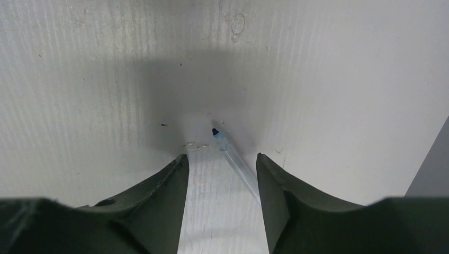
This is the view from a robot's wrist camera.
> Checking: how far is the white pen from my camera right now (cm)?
Roughly 16.1 centimeters from the viewpoint.
